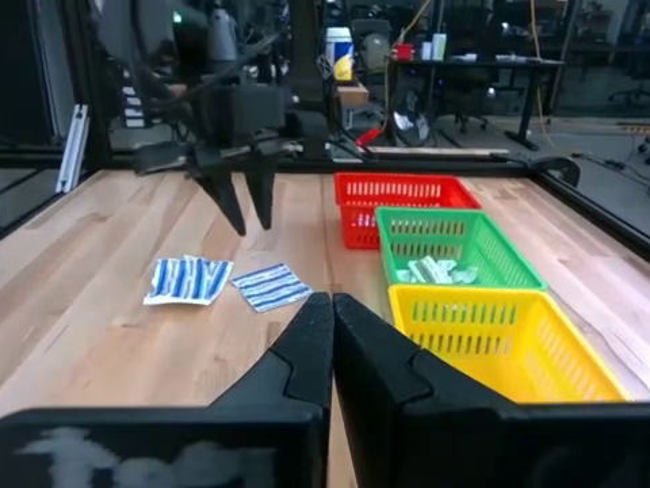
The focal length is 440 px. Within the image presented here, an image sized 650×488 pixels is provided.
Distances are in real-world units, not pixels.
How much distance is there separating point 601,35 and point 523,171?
4160mm

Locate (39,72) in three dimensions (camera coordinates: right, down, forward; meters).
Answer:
(-2.271, -1.366, 3.353)

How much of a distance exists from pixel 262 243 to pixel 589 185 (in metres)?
3.485

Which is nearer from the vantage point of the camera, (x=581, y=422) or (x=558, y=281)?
(x=581, y=422)

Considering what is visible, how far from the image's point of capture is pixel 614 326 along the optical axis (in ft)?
1.265

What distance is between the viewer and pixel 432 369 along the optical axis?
70mm

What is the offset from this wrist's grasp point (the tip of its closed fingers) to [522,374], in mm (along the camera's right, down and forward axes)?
(135, 74, 211)

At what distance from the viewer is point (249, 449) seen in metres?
0.034

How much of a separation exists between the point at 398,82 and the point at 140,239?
133.00 inches

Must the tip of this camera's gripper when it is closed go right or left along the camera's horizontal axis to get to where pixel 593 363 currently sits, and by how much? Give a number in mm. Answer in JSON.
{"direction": "right", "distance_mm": 148}

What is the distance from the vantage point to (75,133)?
67.1 centimetres

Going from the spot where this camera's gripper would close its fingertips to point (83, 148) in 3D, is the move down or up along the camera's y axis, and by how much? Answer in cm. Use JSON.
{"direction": "up", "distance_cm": 17.0}

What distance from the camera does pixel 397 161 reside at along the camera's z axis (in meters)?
0.765

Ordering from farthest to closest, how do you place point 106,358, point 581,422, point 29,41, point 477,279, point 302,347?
1. point 29,41
2. point 477,279
3. point 106,358
4. point 302,347
5. point 581,422

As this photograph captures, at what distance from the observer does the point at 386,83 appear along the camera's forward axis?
342.9 centimetres

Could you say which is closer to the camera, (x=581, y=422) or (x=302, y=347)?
(x=581, y=422)

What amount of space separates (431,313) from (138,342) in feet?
0.733

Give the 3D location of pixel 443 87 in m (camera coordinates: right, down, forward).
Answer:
(0.995, -1.321, 3.783)

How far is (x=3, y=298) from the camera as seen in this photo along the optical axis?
1.248 ft

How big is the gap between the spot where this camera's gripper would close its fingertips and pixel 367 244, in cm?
38.8

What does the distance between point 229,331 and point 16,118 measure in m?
4.036

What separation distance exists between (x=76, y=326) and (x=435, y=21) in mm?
3687

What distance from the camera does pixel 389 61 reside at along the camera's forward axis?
134.09 inches

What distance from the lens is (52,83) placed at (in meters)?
3.424

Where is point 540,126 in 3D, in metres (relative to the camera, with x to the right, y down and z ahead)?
(2.004, -1.091, 4.217)

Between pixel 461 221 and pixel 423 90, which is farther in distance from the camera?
pixel 423 90

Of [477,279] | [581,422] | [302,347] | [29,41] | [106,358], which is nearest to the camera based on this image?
[581,422]
